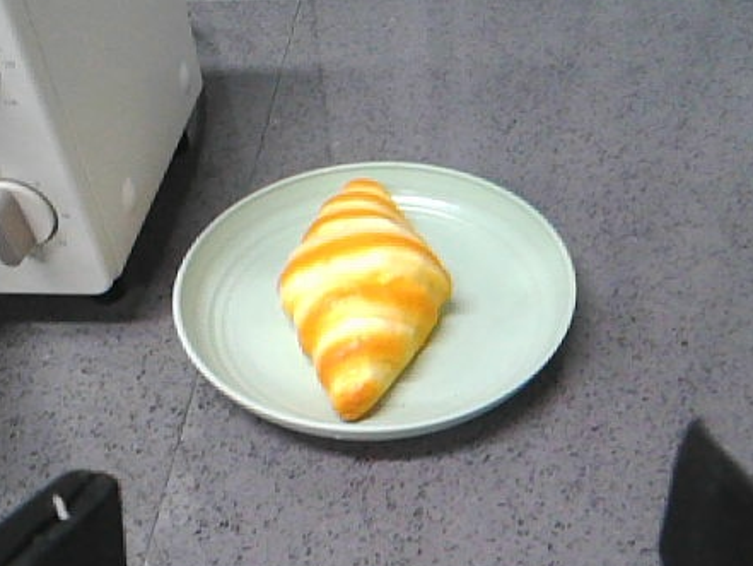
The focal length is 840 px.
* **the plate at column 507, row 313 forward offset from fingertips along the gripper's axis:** 29.3 centimetres.
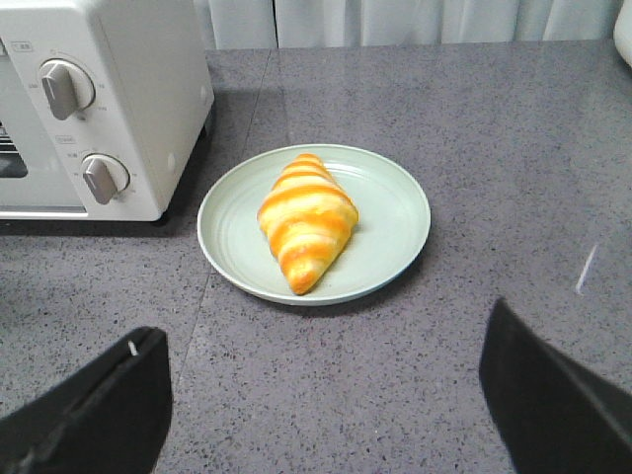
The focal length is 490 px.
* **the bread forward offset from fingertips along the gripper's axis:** 26.3 centimetres.
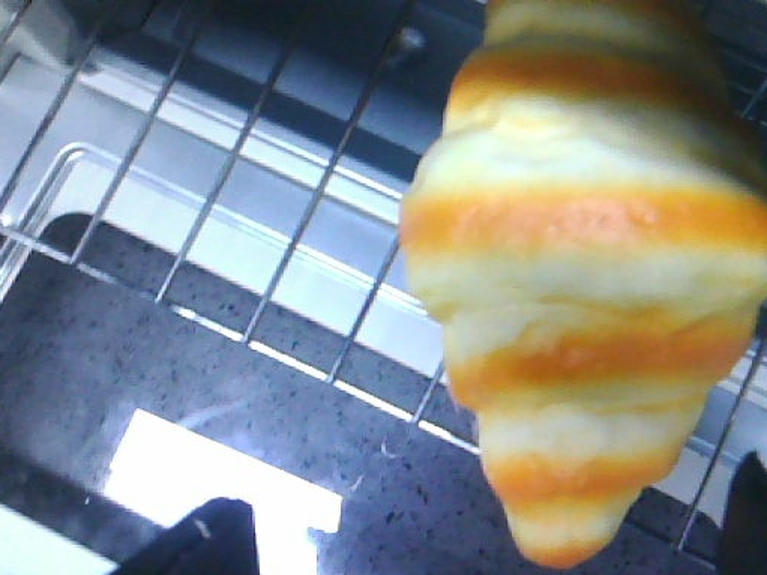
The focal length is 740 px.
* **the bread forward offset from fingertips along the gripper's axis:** 3.6 centimetres.
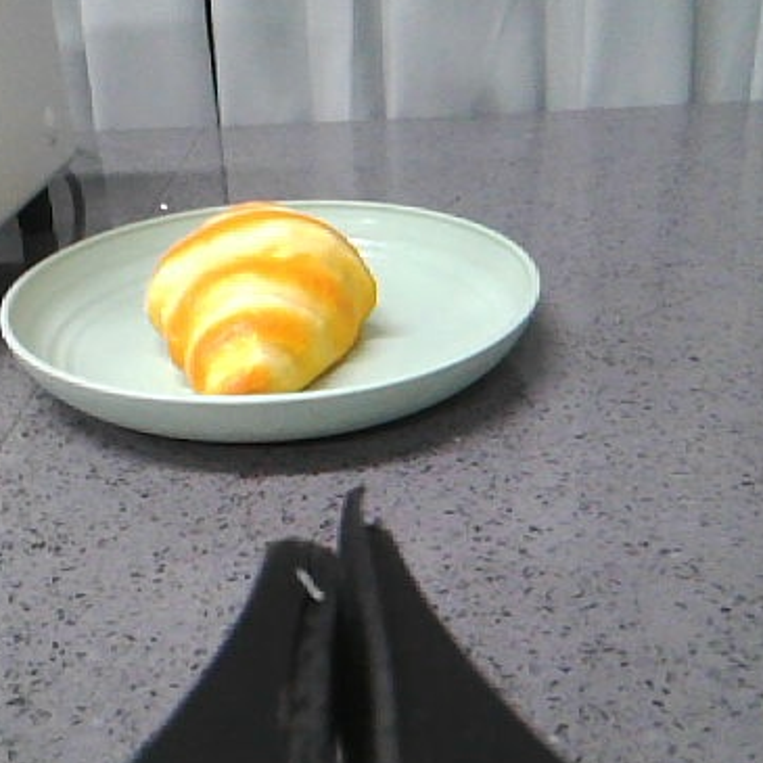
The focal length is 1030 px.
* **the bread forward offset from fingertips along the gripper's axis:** 22.4 centimetres.
